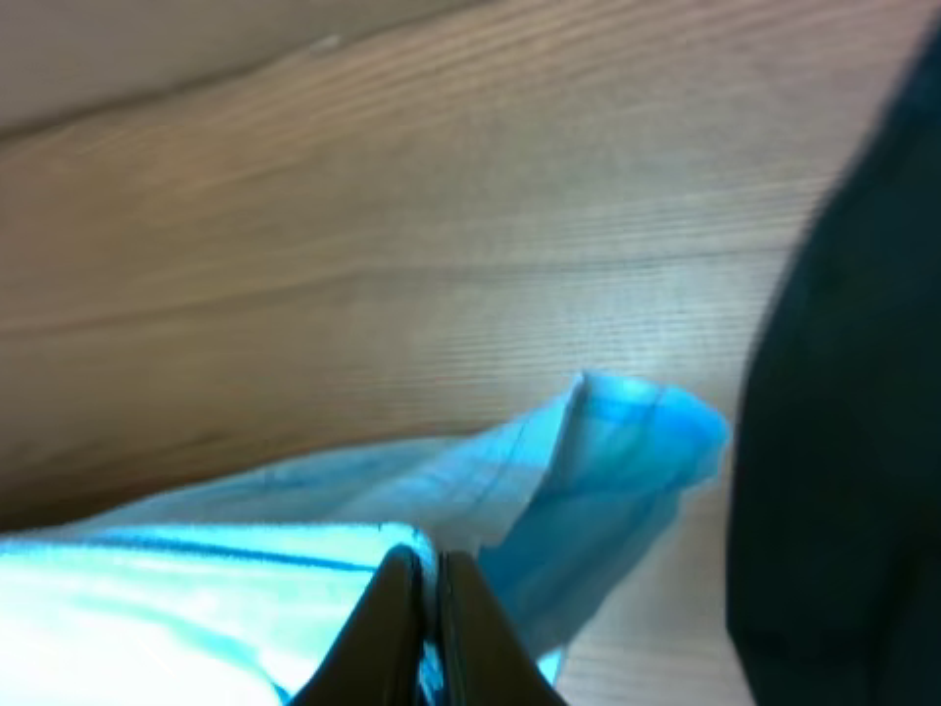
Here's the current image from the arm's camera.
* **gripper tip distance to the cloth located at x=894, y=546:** 29.4 cm.
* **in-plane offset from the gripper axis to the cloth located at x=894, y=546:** 21.2 cm right, 13.0 cm down.
